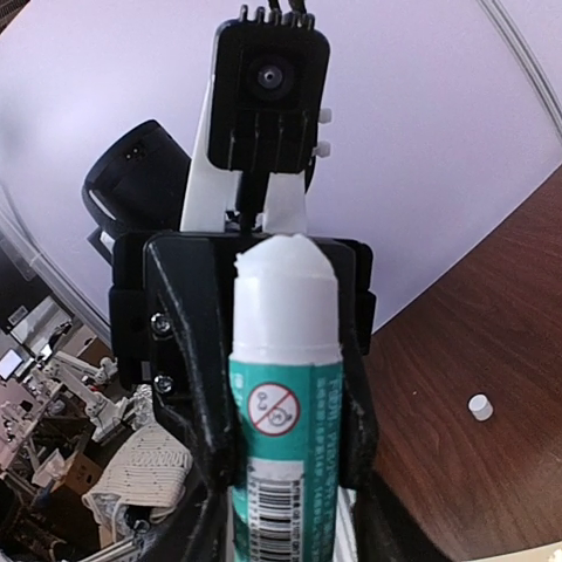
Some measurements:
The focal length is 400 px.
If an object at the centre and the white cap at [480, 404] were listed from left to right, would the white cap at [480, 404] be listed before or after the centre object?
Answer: after
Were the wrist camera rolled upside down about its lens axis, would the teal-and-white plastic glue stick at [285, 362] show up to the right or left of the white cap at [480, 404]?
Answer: right
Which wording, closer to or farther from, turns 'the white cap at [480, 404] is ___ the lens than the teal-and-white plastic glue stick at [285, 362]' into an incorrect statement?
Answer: closer to
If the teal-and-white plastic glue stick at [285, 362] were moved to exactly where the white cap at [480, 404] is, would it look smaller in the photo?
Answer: yes
